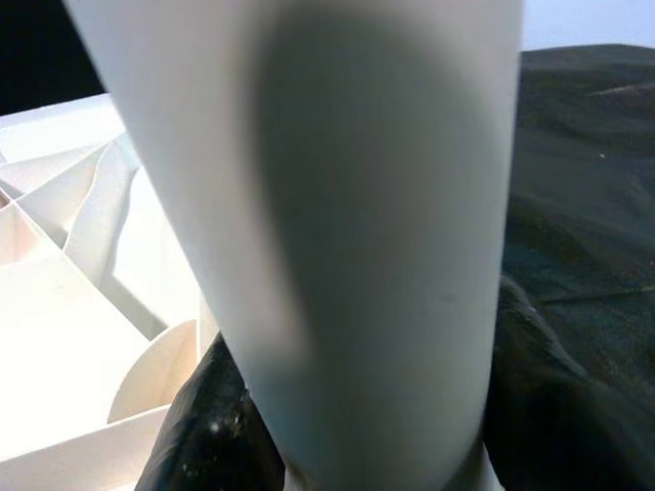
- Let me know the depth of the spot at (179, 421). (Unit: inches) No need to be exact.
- 2 inches
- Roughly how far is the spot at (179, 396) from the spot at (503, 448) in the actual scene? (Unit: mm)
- 50 millimeters
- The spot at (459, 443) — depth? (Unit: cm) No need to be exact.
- 6 centimeters
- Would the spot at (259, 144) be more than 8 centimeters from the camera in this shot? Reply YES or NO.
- NO
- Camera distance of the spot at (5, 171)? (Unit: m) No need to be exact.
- 0.24 meters
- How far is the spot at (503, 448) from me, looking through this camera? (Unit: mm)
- 63 millimeters
